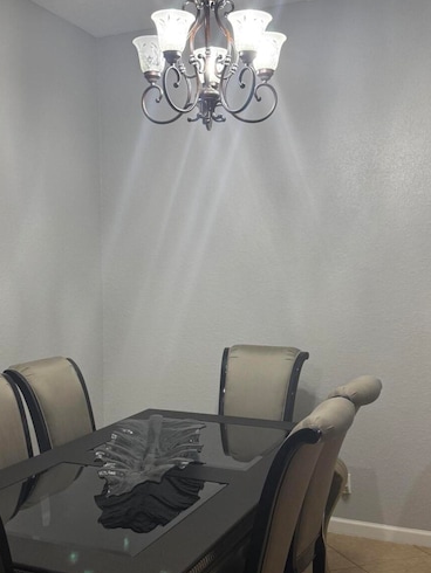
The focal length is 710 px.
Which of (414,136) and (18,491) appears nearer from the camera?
(18,491)

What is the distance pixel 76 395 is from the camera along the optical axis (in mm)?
3053

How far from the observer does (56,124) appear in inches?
153

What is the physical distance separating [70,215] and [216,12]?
178 centimetres

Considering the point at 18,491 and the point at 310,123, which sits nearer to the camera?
the point at 18,491

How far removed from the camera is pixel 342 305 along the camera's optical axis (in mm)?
3712

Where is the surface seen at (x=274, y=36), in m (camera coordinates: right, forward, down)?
(0.20, 2.49, -0.86)

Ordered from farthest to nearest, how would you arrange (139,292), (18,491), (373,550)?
(139,292), (373,550), (18,491)

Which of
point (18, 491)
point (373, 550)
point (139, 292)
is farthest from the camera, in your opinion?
point (139, 292)

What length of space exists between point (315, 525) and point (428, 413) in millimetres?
1311

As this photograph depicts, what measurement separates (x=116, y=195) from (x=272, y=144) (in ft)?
3.27

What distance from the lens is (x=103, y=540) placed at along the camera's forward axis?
1751 mm

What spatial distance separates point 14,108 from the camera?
3561mm

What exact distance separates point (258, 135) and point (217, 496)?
2294 millimetres

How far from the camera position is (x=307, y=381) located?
3805 mm

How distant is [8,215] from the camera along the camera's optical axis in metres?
3.50

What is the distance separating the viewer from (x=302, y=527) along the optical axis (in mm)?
2313

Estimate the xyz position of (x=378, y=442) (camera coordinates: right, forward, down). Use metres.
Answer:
(0.83, 3.66, 0.79)

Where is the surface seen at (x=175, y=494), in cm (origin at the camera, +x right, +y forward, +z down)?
(-12, 210, 62)

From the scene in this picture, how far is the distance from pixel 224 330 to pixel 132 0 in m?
1.81

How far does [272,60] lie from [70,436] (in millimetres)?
1690

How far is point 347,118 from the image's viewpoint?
3689mm

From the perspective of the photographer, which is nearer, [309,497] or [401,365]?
[309,497]
